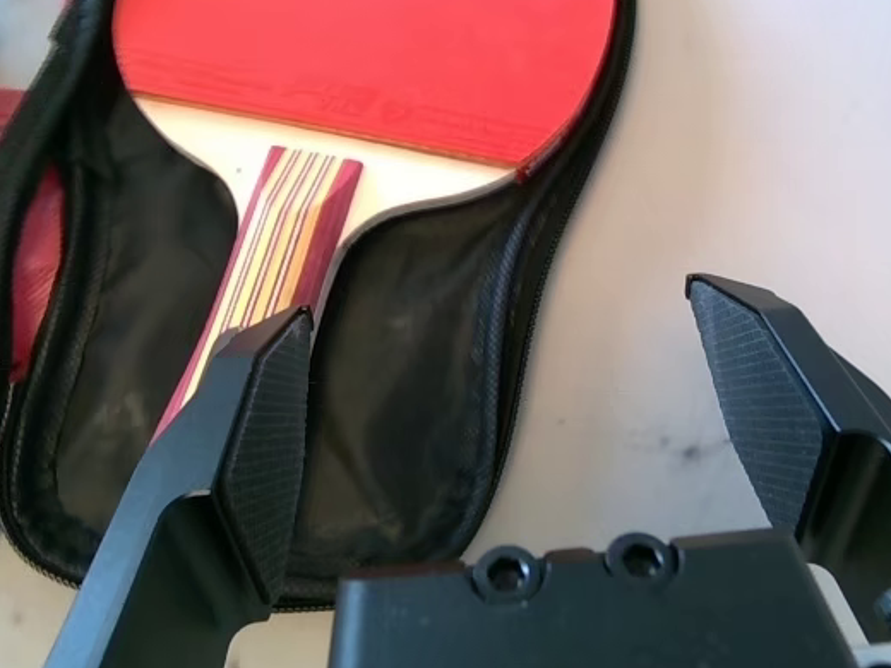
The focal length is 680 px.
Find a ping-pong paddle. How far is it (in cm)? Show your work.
Position in the image: (401, 23)
Endpoints: (176, 148), (582, 103)
Size in the image = sqrt((582 - 176)**2 + (148 - 103)**2) = 408 px
True size ~ 11.2 cm
Depth = focal length * true size / size in the image = 680 * 11.2 / 408 = 18.7 cm
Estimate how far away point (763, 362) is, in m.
0.101
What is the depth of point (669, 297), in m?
0.189
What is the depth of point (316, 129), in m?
0.184
